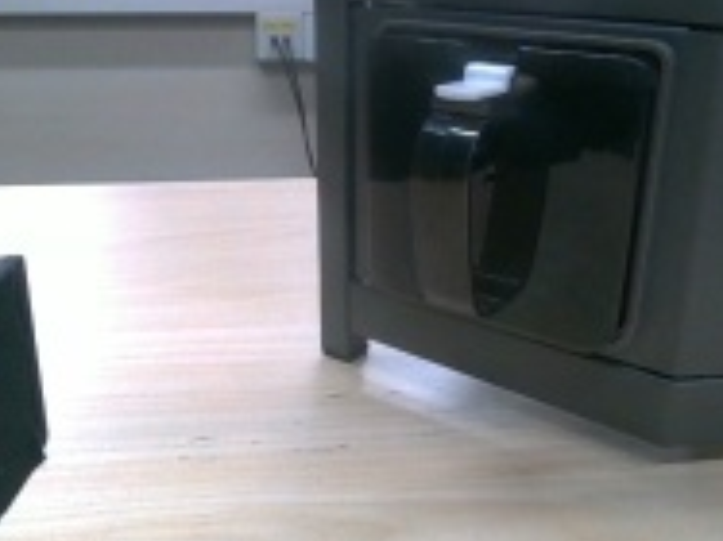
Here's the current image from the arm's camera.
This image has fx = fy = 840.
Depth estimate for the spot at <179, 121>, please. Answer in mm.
1565 millimetres.
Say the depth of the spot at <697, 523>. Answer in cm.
21.0 centimetres.
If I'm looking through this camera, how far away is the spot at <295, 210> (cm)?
46.7 centimetres.
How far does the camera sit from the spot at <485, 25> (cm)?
21.7 centimetres.
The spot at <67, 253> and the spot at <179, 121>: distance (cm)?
121.7 centimetres.
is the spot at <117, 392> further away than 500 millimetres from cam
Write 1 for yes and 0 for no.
0
